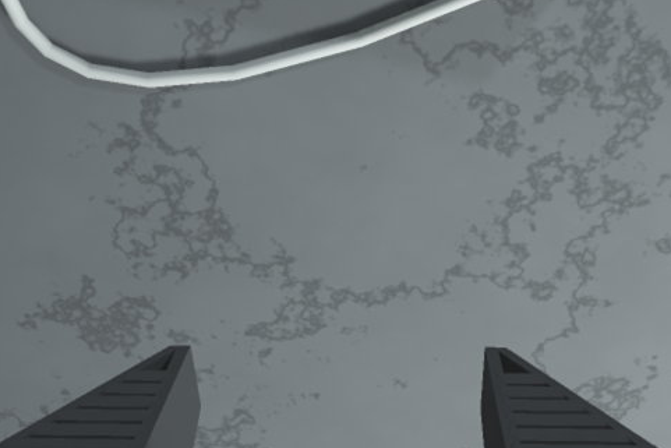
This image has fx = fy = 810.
> Could you tell me how far to the left or right point (x=302, y=401) is from the fingers? In centimetres, please. Round it. Answer in a sentence.
The left-right offset of point (x=302, y=401) with respect to the end effector is 3 centimeters to the left.
> what sideways move puts the gripper in line with point (x=276, y=288)? In centimetres, please. Round it. Answer in a sentence.
The arm's lateral step to align the jaws with point (x=276, y=288) is 4 centimeters to the left.
> Suppose you drive the end effector forward by 11 centimeters. Would you still come up short of point (x=302, y=401)?
yes
